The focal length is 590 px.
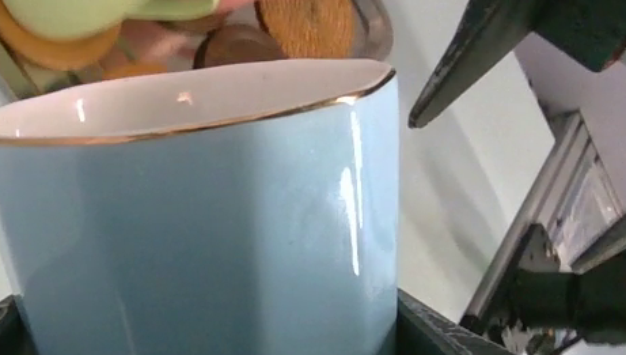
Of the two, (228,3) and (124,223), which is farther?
(228,3)

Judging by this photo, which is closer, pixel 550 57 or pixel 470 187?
pixel 470 187

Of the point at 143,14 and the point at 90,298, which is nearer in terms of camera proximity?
the point at 90,298

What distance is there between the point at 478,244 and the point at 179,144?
0.61m

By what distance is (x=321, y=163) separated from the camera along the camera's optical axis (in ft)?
0.28

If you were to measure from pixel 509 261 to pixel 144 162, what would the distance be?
643mm

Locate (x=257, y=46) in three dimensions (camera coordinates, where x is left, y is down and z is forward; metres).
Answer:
(0.045, -0.100, 0.460)

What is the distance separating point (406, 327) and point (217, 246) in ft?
0.18

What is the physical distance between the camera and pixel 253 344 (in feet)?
0.29

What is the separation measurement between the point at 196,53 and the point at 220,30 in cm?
2.7

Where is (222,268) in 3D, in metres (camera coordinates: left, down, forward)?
(0.013, 0.013, 0.083)

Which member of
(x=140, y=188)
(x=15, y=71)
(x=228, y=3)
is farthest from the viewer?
(x=228, y=3)

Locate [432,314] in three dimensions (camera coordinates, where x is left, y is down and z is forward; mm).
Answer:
(-24, 28, 121)

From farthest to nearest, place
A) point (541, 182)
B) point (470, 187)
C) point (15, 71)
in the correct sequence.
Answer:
1. point (541, 182)
2. point (470, 187)
3. point (15, 71)

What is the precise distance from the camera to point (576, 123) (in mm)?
855

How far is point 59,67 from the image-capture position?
0.34m

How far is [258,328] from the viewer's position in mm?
87

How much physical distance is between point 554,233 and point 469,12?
56.8cm

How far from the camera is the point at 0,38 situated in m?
0.33

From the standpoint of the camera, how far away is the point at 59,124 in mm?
134

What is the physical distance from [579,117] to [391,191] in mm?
830

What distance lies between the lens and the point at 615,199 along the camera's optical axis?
0.90m

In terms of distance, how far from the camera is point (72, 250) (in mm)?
82
